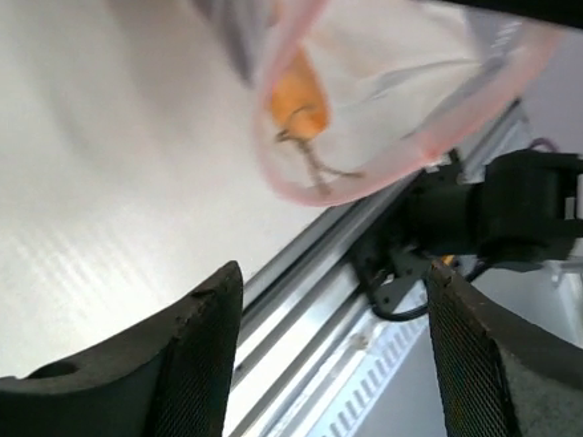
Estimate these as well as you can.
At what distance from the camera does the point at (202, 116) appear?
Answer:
About 33 cm.
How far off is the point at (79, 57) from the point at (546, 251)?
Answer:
About 33 cm.
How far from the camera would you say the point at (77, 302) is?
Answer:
About 27 cm.
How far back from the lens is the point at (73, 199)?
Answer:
About 27 cm.
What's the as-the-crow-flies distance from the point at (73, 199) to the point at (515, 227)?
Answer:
About 29 cm.
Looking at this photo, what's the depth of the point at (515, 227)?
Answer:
About 36 cm.
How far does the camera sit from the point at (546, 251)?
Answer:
About 36 cm.
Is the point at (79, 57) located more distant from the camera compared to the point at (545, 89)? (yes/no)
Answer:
No.
